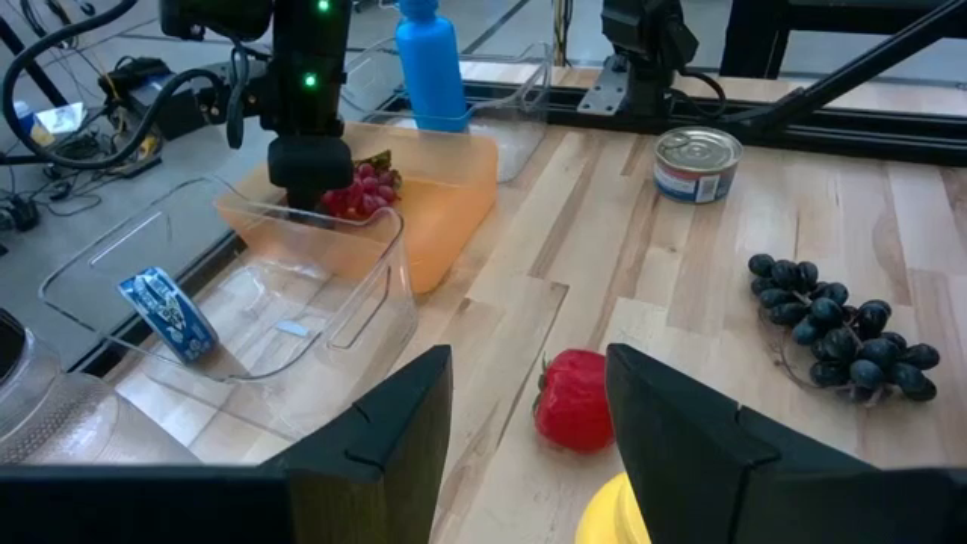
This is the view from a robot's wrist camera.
end effector lateral offset to the blue-labelled can near (173, 316) - 25.9 cm left.
TCP centering move for the red fruit near (571, 416) - 4.2 cm right, 13.2 cm down.
depth to the blue-labelled can near (173, 316) - 38.3 cm.
